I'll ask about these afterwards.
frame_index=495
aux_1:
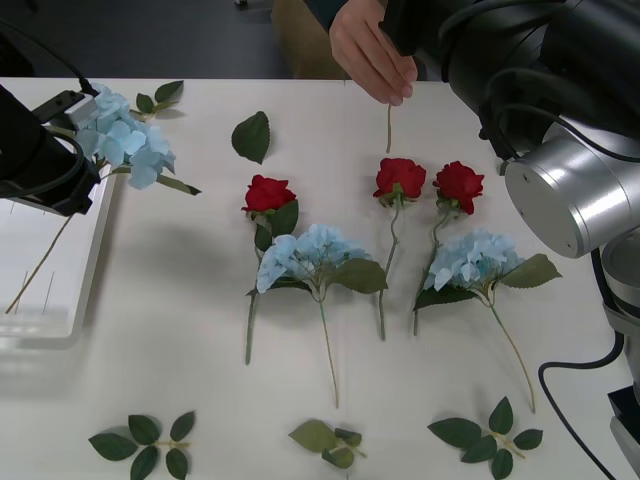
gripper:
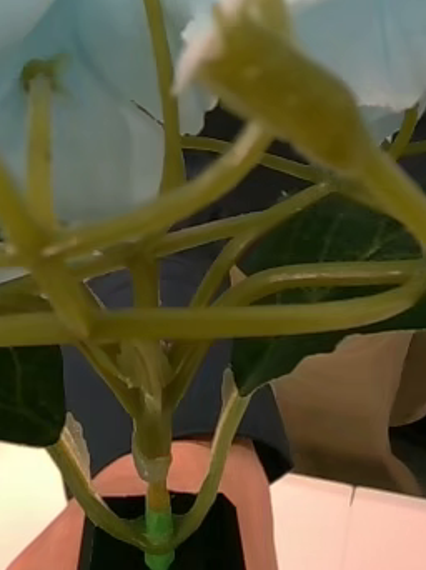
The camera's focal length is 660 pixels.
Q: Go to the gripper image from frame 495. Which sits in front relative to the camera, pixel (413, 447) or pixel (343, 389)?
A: Pixel (343, 389)
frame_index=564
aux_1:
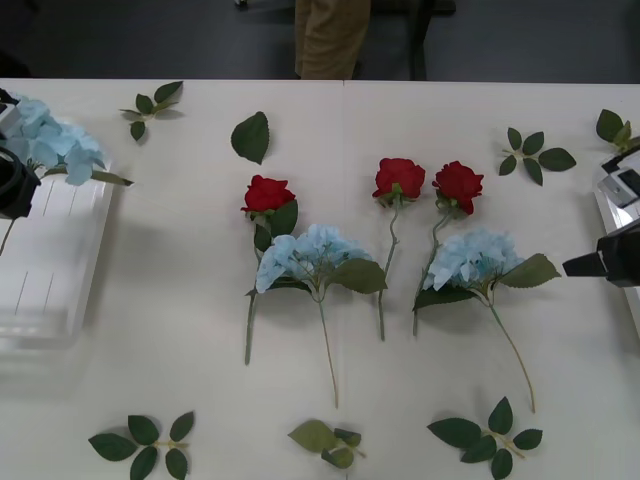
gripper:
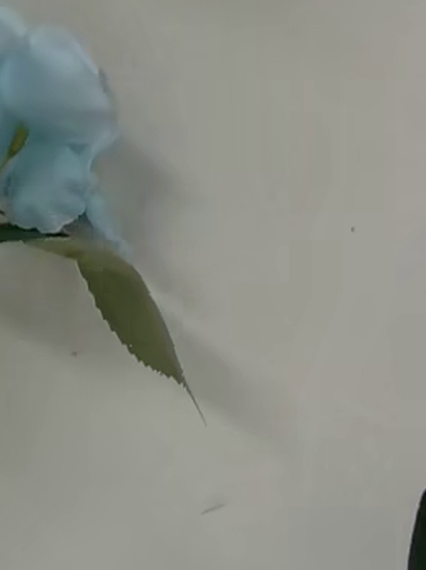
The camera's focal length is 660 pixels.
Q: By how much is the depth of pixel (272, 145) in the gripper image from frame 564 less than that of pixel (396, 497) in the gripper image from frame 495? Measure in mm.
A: 324 millimeters
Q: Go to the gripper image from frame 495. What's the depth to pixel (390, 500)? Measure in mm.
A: 531 millimeters
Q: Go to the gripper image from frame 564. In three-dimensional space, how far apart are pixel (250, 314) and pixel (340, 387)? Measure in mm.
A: 37 millimeters
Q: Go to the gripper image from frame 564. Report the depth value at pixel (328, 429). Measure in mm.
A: 229 millimeters
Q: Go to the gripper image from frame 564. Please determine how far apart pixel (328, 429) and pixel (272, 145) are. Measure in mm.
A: 95 millimeters
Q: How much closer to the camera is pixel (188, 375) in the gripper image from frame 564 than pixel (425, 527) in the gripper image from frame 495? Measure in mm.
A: 282 millimeters
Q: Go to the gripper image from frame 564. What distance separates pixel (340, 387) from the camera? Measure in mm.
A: 225 millimeters
